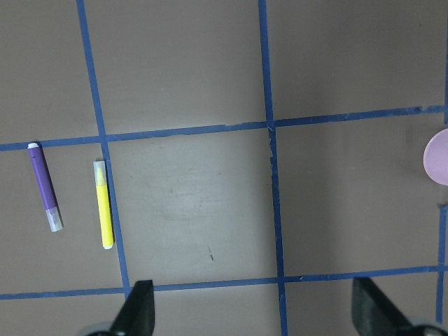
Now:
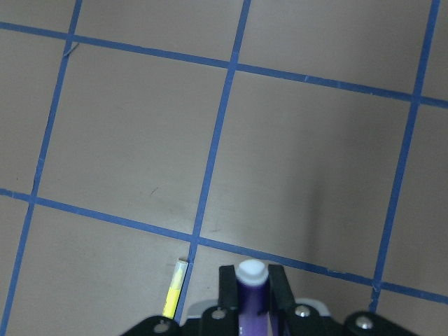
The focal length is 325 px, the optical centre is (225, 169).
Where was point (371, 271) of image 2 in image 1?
[263, 114]
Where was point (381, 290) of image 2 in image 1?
[276, 128]
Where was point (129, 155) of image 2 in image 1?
[13, 80]
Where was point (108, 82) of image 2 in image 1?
out of view
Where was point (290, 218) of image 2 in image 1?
[180, 90]
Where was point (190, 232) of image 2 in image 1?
[97, 133]
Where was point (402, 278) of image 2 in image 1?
[291, 112]
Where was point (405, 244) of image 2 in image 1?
[285, 80]
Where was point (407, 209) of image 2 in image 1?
[278, 47]
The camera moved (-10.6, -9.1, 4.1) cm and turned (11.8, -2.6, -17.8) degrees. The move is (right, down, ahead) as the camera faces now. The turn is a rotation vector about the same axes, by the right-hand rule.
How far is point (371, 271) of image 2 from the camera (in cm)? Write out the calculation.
Match in image 1: (263, 114)
Lens distortion: small
With the camera's turn undone = (263, 114) rotated by (-11.8, 2.6, 17.8) degrees = (282, 197)
Shift in x = 282 − 371 = -89 px
Pixels from centre = 282 − 225 = 57 px
Depth = (focal length × move right − pixels from centre × move ahead) ÷ shift = (325 × (-10.6) − 57 × 4.1) ÷ (-89) = (-3445 − 233.7) ÷ (-89) = -3678.7 ÷ (-89) = 41.3 cm
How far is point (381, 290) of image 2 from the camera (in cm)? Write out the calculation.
Match in image 1: (276, 128)
Lens distortion: small
With the camera's turn undone = (276, 128) rotated by (-11.8, 2.6, 17.8) degrees = (291, 214)
Shift in x = 291 − 381 = -90 px
Pixels from centre = 291 − 225 = 66 px
Depth = (focal length × move right − pixels from centre × move ahead) ÷ shift = (325 × (-10.6) − 66 × 4.1) ÷ (-90) = (-3445 − 270.6) ÷ (-90) = -3715.6 ÷ (-90) = 41.3 cm
